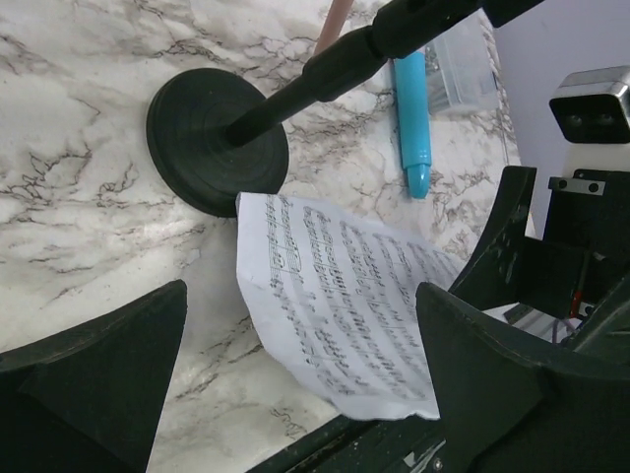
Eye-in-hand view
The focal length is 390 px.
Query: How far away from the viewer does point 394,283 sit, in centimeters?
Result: about 32.4 centimeters
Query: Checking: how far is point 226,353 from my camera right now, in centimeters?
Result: about 26.9 centimeters
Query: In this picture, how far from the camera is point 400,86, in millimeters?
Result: about 443 millimeters
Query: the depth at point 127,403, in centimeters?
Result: about 10.2 centimeters
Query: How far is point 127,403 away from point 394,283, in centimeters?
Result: about 25.0 centimeters
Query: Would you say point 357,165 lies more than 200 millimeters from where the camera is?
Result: yes
